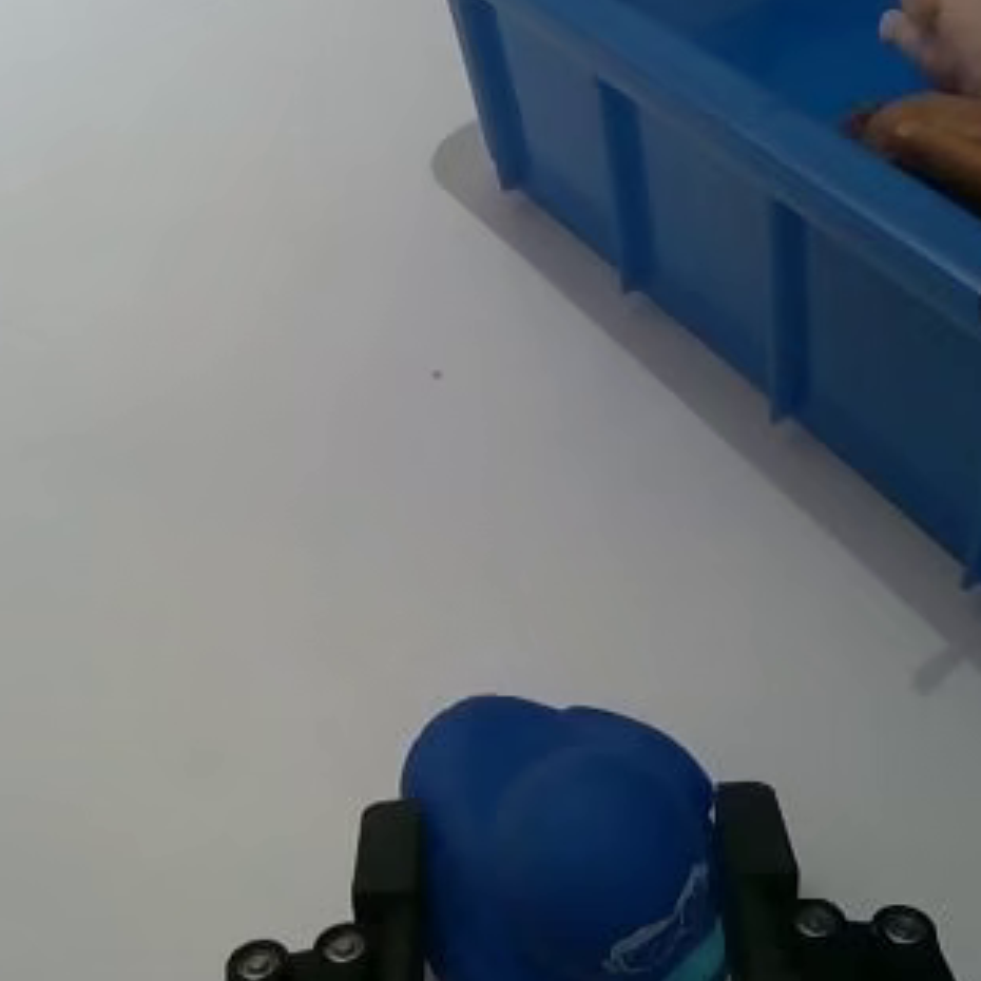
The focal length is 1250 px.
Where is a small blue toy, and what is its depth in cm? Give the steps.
Position in the image: (561, 868)
Edges: (427, 896), (717, 872)
Apparent span = √((717 - 427)² + (896 - 872)²) = 291 px
Real span ≈ 3.8 cm
Depth = focal length × real span / apparent span = 1250 × 3.8 / 291 = 16.3 cm
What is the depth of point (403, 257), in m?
0.28
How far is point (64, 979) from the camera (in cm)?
19.0
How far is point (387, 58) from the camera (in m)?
0.33
